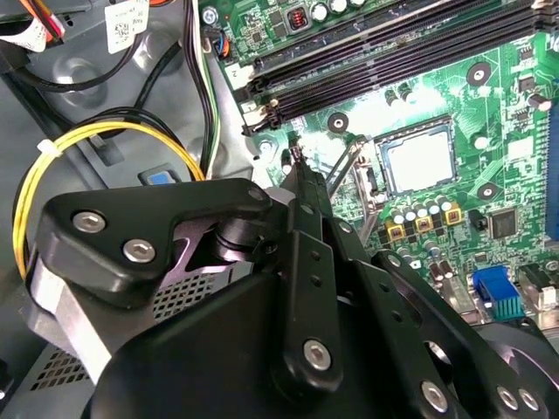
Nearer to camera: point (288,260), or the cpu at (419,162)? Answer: Point (288,260)
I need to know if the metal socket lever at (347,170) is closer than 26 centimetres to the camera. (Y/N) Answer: Y
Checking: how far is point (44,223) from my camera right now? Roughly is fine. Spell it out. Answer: Seven centimetres
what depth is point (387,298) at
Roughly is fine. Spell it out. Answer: Nine centimetres
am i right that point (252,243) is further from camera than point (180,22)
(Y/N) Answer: N
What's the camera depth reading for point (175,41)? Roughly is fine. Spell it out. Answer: Eighteen centimetres
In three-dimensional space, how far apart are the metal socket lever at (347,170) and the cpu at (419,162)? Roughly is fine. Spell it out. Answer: Four centimetres
